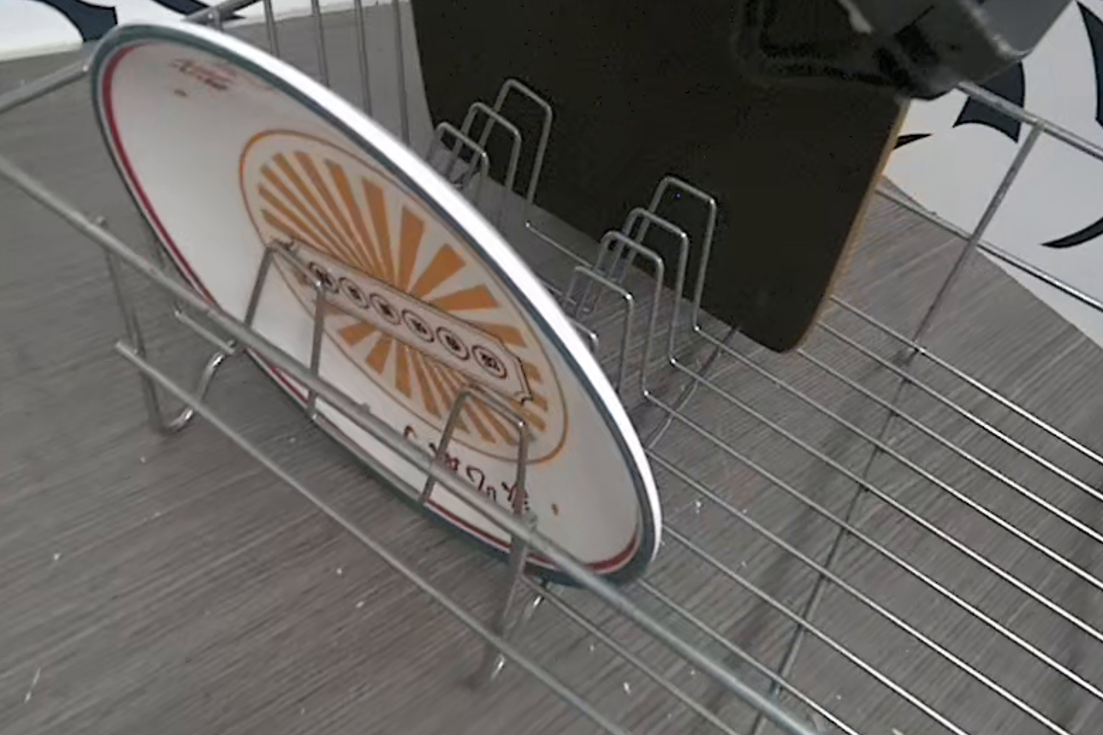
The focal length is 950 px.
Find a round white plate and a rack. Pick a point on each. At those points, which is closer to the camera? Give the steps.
Round white plate: pixel (248, 163), depth ≈ 27.4 cm
Rack: pixel (984, 623), depth ≈ 38.5 cm
Compare the depths: 27.4 < 38.5
Closer: round white plate
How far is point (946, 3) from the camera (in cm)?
19.1
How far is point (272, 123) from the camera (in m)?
0.246
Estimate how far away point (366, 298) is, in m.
0.294
